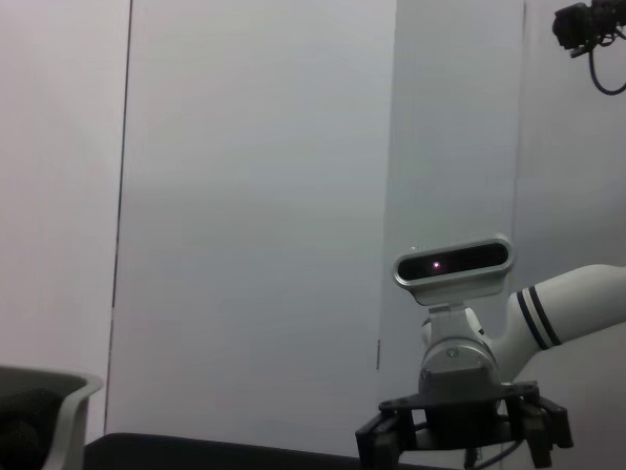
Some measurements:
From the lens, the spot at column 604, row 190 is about 1.118 meters away.
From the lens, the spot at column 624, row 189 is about 1.116 meters away.
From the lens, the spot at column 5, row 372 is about 0.440 meters away.
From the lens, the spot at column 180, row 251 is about 0.940 meters away.
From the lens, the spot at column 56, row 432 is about 0.341 meters away.
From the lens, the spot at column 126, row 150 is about 0.940 meters away.
